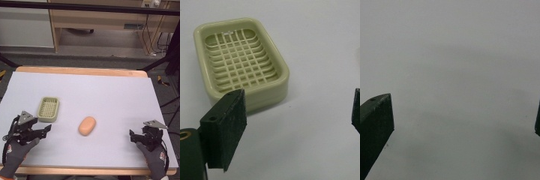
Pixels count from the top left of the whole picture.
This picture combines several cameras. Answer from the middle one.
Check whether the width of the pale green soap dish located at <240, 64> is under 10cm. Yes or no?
yes
